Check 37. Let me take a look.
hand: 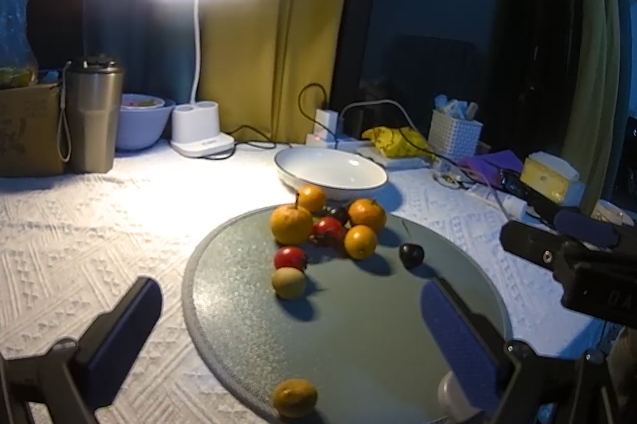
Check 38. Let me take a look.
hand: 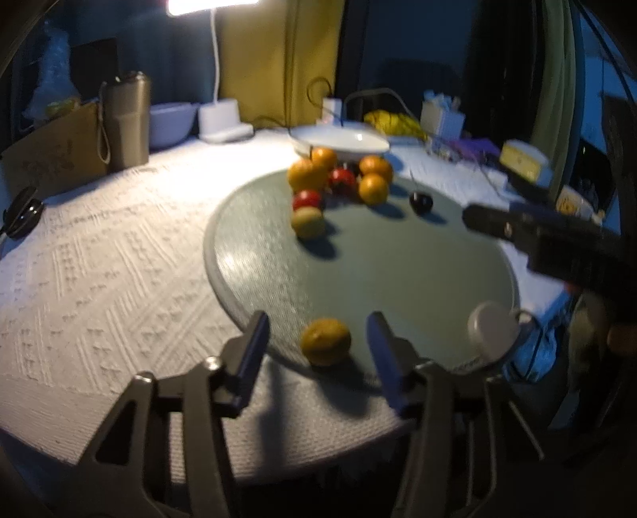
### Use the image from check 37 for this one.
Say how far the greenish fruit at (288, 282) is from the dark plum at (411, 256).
They're about 136 millimeters apart.

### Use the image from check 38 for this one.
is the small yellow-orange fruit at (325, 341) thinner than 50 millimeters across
yes

